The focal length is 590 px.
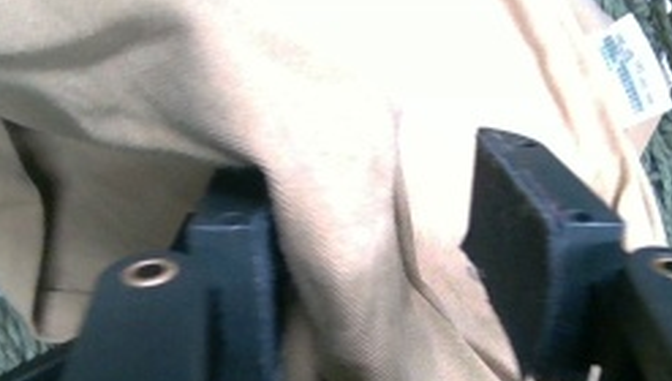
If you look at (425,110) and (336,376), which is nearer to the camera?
(336,376)

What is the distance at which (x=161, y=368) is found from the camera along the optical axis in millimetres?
62

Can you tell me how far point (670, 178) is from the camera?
18.5 centimetres

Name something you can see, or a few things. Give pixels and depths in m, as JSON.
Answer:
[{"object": "small white label", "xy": [629, 63], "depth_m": 0.179}]

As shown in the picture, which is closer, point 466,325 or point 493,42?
point 466,325

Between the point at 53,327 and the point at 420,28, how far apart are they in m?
0.11

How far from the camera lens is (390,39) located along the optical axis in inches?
5.39

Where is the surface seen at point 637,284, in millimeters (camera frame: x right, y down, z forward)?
(38, 12, 72)

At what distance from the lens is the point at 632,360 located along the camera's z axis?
0.235 feet

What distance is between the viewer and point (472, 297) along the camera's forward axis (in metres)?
0.12

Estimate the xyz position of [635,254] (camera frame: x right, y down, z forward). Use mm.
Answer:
(41, 9, 79)

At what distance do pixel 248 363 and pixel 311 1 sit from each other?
64 mm

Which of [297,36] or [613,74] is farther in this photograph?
[613,74]

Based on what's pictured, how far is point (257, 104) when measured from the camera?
3.64 inches

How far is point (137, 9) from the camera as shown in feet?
0.31

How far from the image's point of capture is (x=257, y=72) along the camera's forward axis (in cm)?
9.4

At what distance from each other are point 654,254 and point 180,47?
76 mm

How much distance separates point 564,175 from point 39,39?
8.5 centimetres
